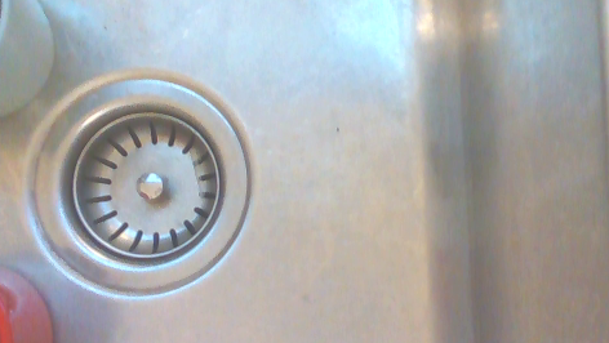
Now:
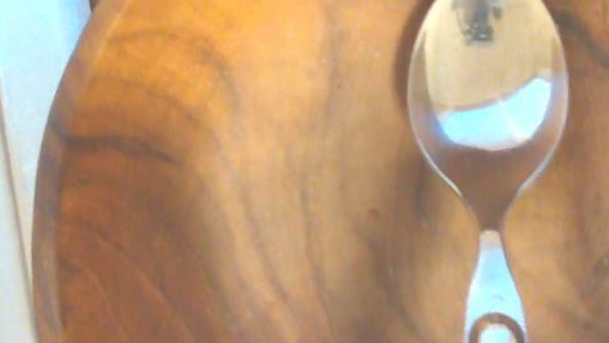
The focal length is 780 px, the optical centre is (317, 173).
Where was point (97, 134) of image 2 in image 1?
out of view
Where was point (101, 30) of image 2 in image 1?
out of view
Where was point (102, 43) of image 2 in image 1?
out of view
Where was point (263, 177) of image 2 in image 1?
out of view
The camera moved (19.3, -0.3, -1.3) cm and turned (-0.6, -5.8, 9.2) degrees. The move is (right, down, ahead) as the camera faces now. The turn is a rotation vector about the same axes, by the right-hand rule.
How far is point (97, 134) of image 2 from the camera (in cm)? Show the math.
Same point in image 1: out of view, so can't triangulate
Estimated depth: about 16.2 cm
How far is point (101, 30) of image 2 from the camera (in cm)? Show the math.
Same point in image 1: out of view, so can't triangulate
Estimated depth: about 15.3 cm
